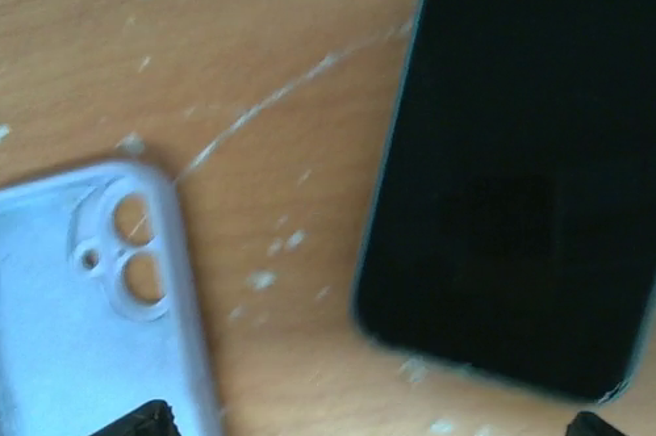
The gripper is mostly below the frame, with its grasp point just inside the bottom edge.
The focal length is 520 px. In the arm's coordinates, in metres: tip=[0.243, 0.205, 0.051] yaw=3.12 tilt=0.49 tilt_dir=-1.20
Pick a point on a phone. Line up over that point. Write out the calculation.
Phone: at (564, 84)
Going straight down, the gripper lands at: (407, 369)
Error right in the picture ≈ 0.038 m
Error up in the picture ≈ 0.071 m
Picture right, in the arm's axes = (cos(yaw), sin(yaw)) = (cos(3.12), sin(3.12)) = (-1.000, 0.022)
Picture up, in the arm's axes = (-sin(yaw), cos(yaw)) = (-0.022, -1.000)
Move = error right · picture right + error up · picture up = 0.038 · (-1.000, 0.022) + 0.071 · (-0.022, -1.000) = (-0.040, -0.070) m
New position = tip + move = (0.243, 0.205) + (-0.040, -0.070) = (0.203, 0.135) m
Length of the move = √((-0.040)² + (-0.070)²) = 0.081 m
Lined up before moving (within 0.02 m)? 0.081 ≥ 0.02, so no
